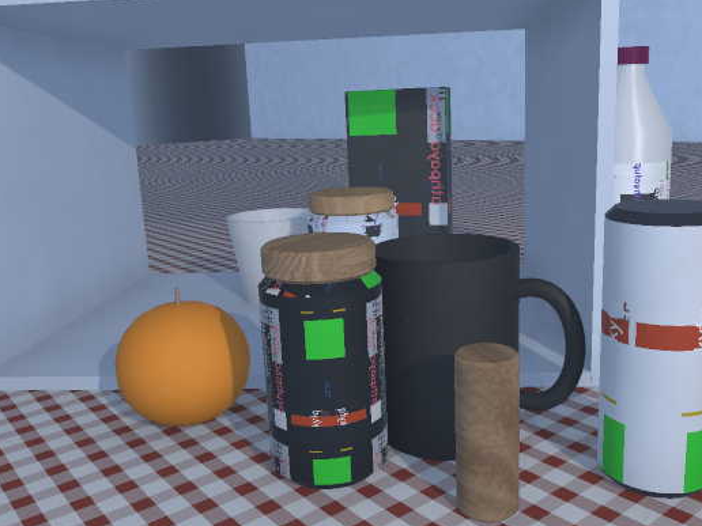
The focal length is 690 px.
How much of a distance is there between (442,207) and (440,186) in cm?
1.9

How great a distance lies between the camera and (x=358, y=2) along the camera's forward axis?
1.552 ft

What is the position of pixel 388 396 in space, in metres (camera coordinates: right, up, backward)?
(0.020, -0.073, -0.375)

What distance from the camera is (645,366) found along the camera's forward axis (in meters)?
0.30

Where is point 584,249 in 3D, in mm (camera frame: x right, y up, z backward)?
(155, 9, -454)

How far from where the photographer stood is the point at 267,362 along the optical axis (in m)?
0.34

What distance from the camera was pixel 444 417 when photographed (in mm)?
357

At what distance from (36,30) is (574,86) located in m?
0.42

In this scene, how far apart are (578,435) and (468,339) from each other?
0.10 metres

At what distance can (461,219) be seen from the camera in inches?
44.24

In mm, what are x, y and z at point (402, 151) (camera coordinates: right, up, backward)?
(48, 105, -646)

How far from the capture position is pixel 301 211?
0.67m

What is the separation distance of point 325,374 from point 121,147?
0.49 metres

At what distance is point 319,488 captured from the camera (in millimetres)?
341

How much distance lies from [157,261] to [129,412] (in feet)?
1.59

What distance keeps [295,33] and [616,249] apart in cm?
43.4

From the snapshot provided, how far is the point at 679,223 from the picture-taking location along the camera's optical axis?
0.29m

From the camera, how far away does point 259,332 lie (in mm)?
559
